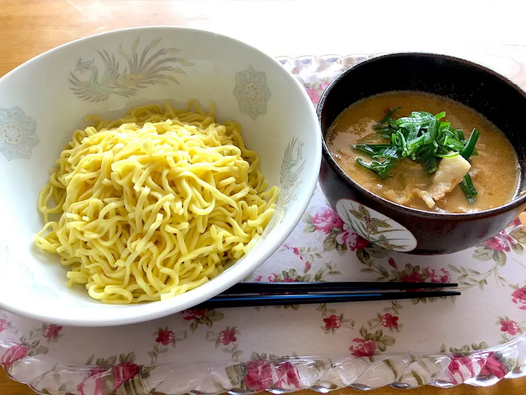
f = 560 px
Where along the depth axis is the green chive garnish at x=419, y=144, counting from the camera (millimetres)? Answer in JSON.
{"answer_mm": 363}
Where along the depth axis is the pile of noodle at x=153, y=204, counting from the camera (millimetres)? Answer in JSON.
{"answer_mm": 356}
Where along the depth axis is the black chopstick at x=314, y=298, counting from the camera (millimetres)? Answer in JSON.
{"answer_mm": 356}
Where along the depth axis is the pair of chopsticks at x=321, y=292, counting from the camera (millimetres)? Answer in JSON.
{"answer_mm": 363}
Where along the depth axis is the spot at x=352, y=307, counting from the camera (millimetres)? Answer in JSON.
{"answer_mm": 360}
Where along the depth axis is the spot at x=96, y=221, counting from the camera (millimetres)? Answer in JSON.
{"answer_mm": 356}
